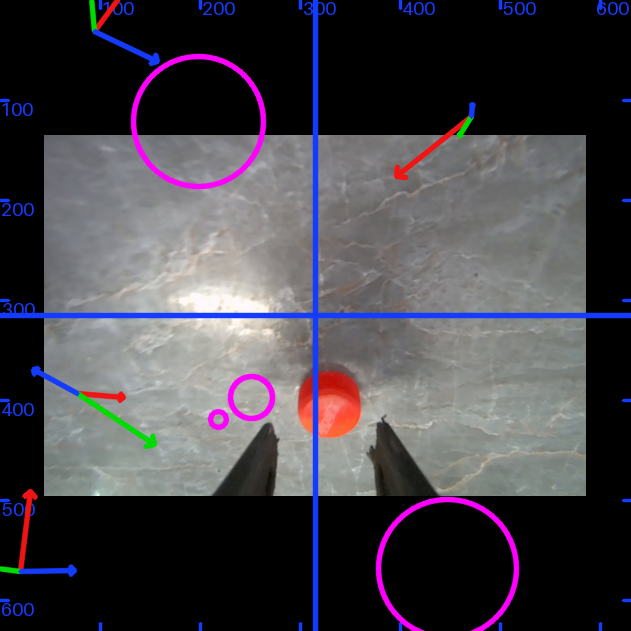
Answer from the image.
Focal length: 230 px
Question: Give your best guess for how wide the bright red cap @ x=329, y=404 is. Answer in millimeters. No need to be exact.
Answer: 28 mm.

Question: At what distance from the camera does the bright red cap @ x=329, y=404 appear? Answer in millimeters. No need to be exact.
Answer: 100 mm.

